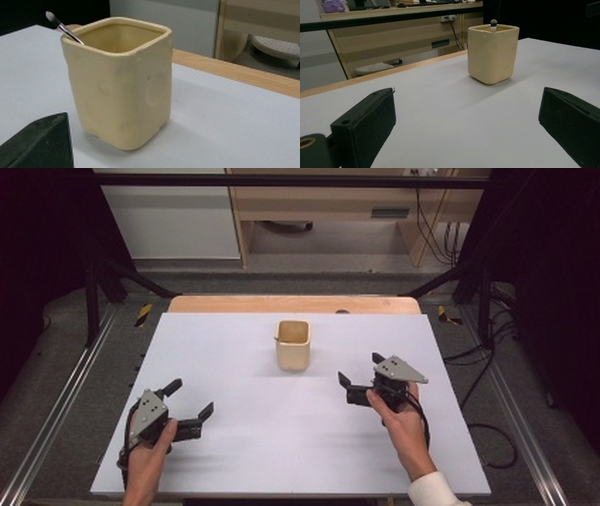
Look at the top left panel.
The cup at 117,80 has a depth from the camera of 8.4 inches.
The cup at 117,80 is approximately 3.8 inches in width.
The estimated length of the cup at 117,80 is 5.4 inches.
